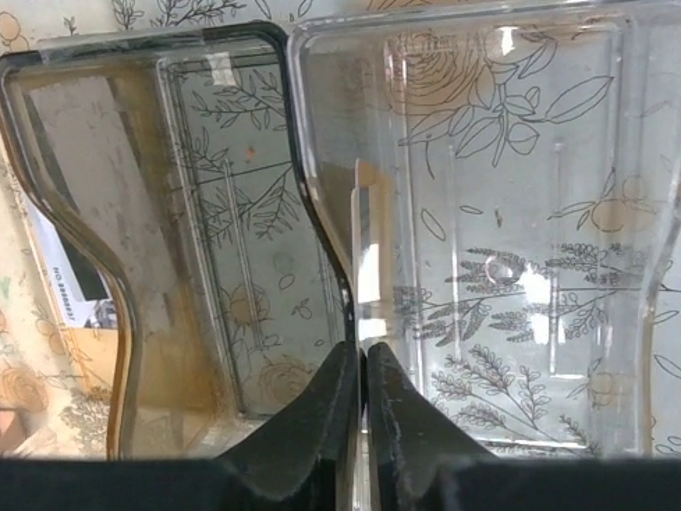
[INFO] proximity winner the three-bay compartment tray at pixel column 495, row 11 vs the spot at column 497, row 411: The three-bay compartment tray at pixel column 495, row 11.
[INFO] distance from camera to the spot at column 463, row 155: 189 millimetres.
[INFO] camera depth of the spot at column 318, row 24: 182 millimetres.
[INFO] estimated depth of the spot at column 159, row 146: 218 millimetres.
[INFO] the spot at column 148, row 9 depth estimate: 206 millimetres.
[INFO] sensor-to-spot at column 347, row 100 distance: 191 millimetres.
